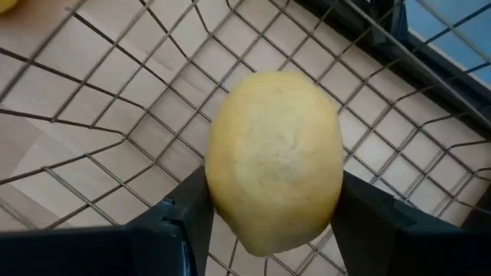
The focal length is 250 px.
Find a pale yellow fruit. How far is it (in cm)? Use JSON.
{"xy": [273, 165], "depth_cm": 7.5}
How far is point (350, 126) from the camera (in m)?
0.20
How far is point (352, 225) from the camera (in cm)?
8.0
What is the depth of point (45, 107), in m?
0.19
